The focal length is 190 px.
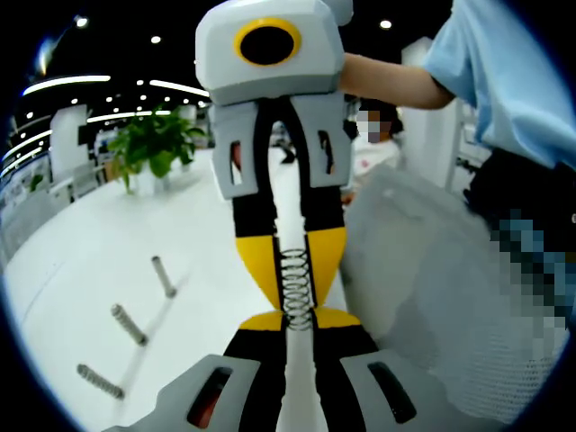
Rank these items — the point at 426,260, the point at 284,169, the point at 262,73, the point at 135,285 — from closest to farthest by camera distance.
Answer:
the point at 262,73
the point at 426,260
the point at 135,285
the point at 284,169

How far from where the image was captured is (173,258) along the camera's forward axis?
10.15 inches

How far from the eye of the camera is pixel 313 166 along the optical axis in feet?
0.326

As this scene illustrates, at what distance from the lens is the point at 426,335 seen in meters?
0.130

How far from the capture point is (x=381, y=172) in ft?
0.951

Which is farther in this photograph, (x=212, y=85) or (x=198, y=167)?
(x=198, y=167)

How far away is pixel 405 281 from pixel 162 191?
705 mm

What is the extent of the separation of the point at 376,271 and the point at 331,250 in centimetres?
15.5

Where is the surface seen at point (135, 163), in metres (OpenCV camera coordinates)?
(-0.490, -0.177, 0.422)

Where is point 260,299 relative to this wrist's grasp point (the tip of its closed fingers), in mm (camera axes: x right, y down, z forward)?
(-42, 34, 94)

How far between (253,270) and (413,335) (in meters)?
0.176

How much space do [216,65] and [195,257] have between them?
0.269 meters

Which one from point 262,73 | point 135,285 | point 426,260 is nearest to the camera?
point 262,73

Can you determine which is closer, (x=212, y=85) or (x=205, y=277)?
(x=212, y=85)

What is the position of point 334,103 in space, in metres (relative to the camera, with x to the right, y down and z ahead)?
(0.024, -0.069, 0.097)

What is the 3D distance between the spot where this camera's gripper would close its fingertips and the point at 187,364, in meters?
0.129

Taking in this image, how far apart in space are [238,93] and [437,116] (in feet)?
6.368

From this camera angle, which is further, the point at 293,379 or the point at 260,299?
the point at 260,299

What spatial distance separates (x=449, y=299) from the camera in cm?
12.8

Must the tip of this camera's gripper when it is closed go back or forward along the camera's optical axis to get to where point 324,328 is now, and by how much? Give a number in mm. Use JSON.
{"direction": "back", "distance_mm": 39}

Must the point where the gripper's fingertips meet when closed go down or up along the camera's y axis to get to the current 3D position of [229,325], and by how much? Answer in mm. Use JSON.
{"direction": "down", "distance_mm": 52}

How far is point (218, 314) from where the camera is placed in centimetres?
18.3

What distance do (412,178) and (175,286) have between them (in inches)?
14.09

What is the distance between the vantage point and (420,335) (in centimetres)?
13.5

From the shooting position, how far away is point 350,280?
0.248 meters

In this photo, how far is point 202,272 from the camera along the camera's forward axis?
0.240 m

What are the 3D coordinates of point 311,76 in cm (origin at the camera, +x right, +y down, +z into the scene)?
(1.0, -7.5, 7.9)
